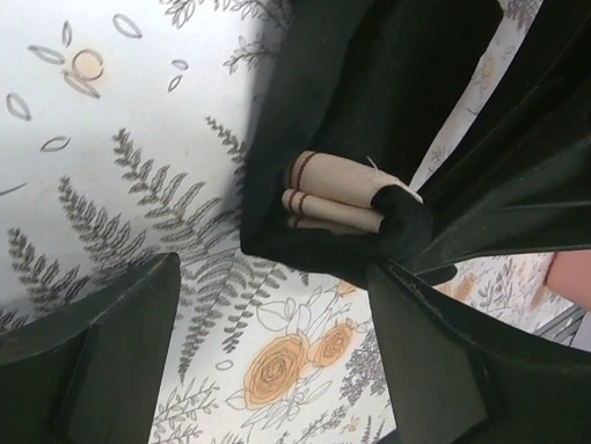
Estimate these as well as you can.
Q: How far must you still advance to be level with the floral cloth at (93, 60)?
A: 1.9 centimeters.
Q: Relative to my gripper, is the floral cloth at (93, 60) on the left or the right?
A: Left.
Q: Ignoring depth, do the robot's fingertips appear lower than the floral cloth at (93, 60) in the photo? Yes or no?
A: Yes.
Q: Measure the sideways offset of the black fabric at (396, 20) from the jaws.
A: Right: 4.5 centimeters.
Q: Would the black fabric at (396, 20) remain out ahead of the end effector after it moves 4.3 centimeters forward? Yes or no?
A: Yes.
